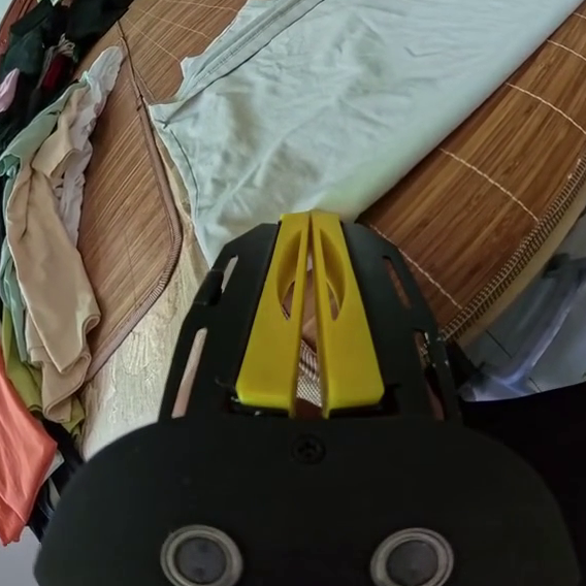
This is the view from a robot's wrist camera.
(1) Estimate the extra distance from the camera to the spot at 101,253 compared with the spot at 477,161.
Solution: 8.4 inches.
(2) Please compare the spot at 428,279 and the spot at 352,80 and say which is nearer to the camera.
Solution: The spot at 428,279.
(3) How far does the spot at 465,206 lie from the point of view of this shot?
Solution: 5.1 inches, roughly.
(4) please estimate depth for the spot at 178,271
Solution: Depth: 9.3 inches.
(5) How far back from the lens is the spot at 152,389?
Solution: It's about 8.0 inches away.
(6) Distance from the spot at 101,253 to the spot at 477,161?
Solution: It's about 16.4 inches.
